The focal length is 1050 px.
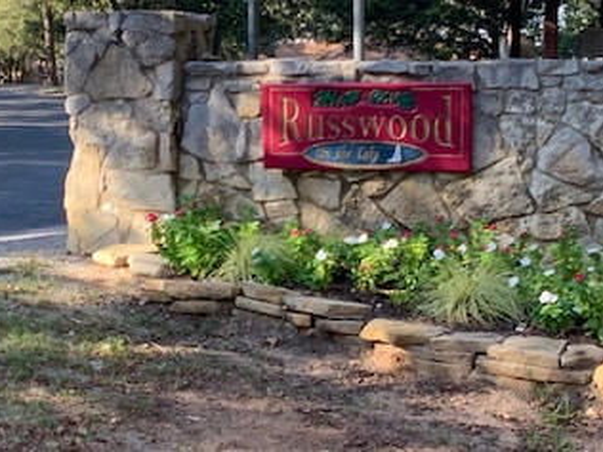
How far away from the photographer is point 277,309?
17.5 ft

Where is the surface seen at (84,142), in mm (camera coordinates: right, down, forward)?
(-1358, -527, 6529)

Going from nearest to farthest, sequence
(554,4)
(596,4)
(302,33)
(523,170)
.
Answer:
(523,170) → (554,4) → (596,4) → (302,33)

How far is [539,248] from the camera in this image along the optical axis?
5.74 metres

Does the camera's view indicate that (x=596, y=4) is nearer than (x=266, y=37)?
Yes

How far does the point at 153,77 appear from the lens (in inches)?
250

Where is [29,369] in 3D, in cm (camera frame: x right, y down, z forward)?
(-114, 60, 436)

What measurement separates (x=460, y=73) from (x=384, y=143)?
589 millimetres

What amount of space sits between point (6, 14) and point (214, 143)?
146 ft

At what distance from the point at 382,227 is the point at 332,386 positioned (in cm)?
160

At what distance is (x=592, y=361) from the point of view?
15.0 ft

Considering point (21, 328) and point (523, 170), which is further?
point (523, 170)

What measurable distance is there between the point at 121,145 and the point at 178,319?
59.0 inches

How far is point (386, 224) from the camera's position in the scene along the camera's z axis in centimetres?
609

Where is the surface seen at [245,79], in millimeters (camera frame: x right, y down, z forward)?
(-342, -891, 6358)

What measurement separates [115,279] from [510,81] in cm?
250

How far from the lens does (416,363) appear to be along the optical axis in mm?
4859

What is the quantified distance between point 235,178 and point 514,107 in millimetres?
1726

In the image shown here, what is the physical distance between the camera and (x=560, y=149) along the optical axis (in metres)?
5.93

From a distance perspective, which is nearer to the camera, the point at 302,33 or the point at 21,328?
the point at 21,328

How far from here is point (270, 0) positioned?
23087 millimetres

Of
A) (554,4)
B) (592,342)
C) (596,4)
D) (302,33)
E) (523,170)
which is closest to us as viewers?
(592,342)

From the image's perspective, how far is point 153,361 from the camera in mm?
4685
